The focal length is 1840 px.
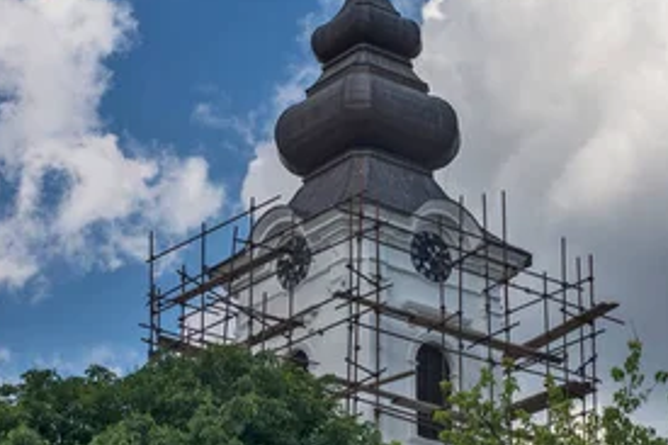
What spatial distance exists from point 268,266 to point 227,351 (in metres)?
10.8

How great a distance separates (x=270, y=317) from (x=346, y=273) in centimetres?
195

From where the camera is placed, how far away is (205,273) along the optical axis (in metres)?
40.2

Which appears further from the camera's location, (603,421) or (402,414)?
(402,414)

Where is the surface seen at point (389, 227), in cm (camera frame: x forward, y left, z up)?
(3834, -116, -10)

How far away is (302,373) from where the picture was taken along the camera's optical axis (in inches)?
1178

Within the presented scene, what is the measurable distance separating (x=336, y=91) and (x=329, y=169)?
175cm

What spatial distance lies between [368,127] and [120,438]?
17239 millimetres

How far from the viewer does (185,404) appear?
90.1ft

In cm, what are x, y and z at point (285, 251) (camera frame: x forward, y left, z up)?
(3908, 102, -61)

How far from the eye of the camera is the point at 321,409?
2868cm

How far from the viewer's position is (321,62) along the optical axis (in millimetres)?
44432

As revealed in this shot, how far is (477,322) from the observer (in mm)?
39388

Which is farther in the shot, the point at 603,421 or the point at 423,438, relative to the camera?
the point at 423,438

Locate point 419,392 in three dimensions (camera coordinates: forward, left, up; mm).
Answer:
(37524, -1728, -3460)

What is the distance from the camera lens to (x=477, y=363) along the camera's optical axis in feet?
127

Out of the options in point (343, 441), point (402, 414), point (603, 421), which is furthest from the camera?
point (402, 414)

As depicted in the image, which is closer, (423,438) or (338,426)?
(338,426)

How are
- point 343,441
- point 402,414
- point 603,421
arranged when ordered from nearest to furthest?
point 603,421
point 343,441
point 402,414

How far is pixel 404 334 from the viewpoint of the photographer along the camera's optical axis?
37.7 m

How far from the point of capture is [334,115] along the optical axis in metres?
40.7

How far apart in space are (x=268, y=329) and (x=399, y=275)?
295 cm

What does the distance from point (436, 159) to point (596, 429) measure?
71.7ft
